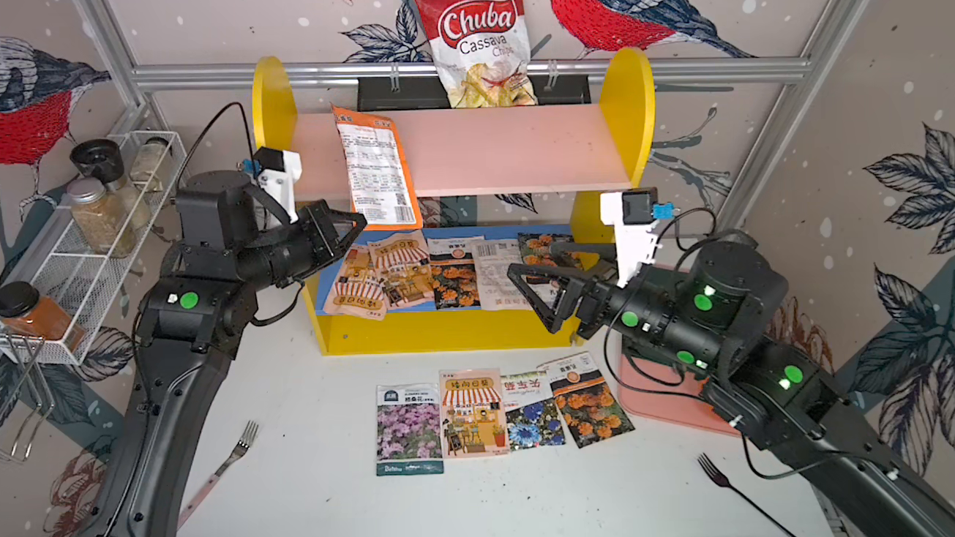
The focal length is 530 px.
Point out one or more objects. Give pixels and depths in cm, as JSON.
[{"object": "silver lid spice jar", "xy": [99, 219], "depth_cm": 72.8}]
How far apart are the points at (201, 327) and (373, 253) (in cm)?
57.0
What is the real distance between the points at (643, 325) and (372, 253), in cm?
60.2
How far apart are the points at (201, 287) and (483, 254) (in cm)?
60.6
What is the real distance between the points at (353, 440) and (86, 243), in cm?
51.1
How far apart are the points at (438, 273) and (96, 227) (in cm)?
53.6
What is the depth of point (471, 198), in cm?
121.6
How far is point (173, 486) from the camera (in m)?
0.473
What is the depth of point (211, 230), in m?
0.477
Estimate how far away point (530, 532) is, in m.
0.838
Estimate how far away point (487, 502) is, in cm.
85.8
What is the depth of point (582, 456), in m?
0.909
